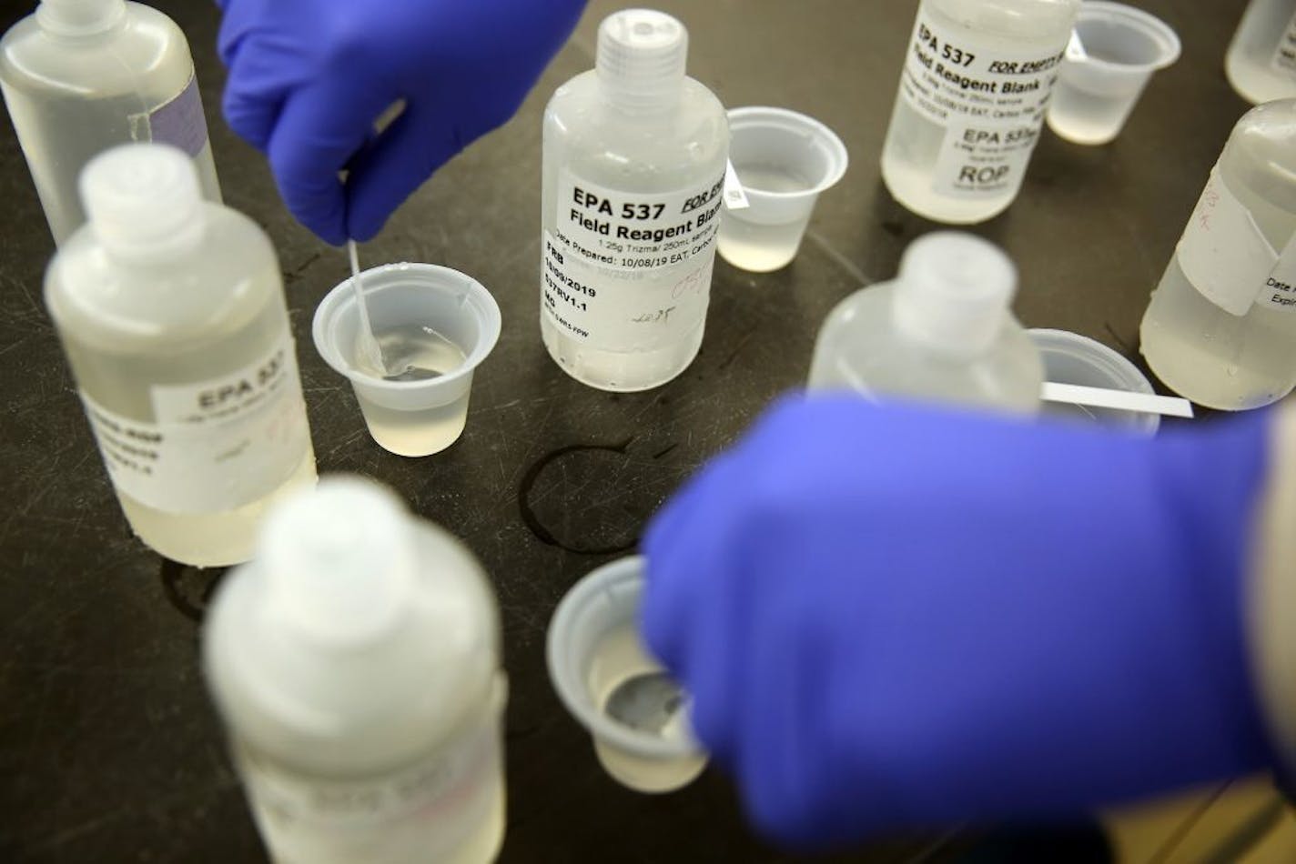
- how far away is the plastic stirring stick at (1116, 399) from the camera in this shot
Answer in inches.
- It's roughly 23.2 in from the lens.
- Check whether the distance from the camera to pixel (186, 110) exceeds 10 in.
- yes
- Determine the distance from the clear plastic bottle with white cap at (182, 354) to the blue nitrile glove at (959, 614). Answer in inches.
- roughly 8.5 in
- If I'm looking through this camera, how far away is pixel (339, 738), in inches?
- Roughly 17.2 in.
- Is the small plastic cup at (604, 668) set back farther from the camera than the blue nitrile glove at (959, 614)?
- yes
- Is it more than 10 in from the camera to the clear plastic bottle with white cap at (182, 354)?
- yes
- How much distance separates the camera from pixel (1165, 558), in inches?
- Looks like 17.1 in.
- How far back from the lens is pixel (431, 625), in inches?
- About 17.6 in from the camera.
